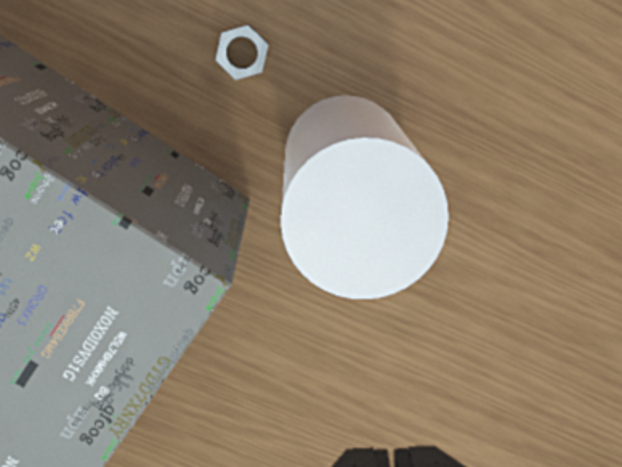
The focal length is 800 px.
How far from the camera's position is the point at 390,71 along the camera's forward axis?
0.282 meters

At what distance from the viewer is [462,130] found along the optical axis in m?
0.289

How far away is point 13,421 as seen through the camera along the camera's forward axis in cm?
21.8

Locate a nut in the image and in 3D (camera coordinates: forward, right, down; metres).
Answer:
[230, 63], at (0.272, -0.027, -0.058)

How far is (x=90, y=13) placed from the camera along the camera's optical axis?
275mm

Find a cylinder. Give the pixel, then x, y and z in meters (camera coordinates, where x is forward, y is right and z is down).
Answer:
(359, 201), at (0.207, 0.013, -0.008)

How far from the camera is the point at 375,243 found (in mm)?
210

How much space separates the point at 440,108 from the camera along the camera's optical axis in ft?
0.940
